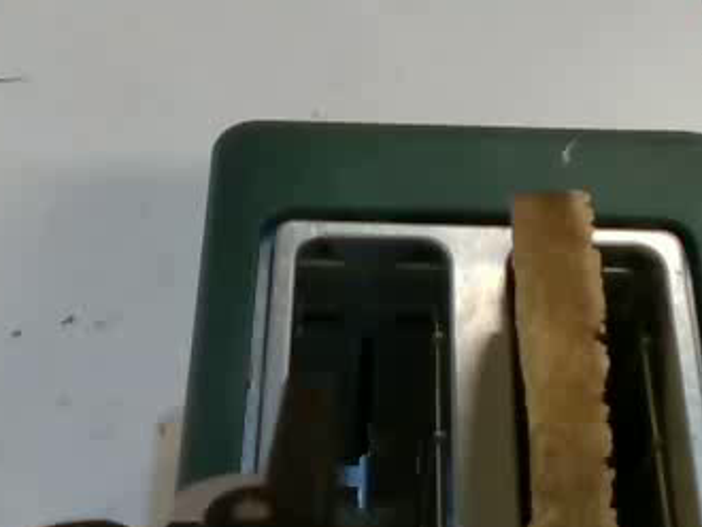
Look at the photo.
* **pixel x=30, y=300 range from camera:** 18.8 in
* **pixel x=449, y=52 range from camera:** 21.4 in
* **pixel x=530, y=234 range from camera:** 9.5 in
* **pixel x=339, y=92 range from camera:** 20.9 in
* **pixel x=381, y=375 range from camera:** 13.5 in
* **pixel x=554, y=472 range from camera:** 8.3 in
